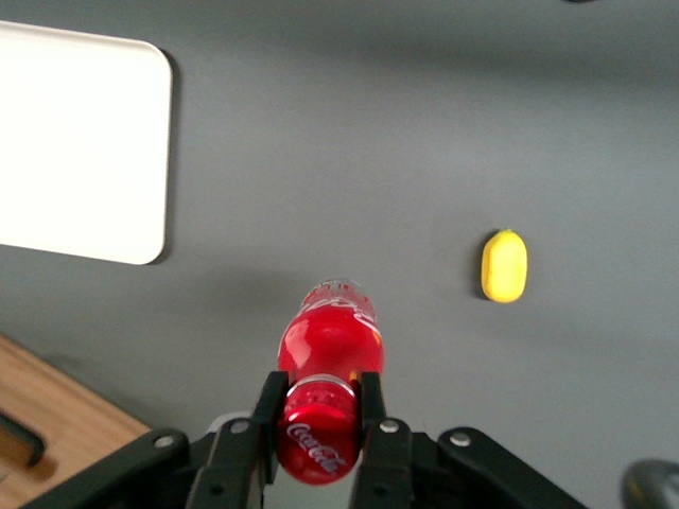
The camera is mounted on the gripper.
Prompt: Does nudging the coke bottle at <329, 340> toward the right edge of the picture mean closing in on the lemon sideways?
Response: yes

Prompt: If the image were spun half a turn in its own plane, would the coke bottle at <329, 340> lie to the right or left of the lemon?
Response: right

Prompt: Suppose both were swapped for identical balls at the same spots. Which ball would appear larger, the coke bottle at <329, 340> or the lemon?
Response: the coke bottle

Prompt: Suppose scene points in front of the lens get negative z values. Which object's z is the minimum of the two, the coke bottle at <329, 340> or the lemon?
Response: the lemon

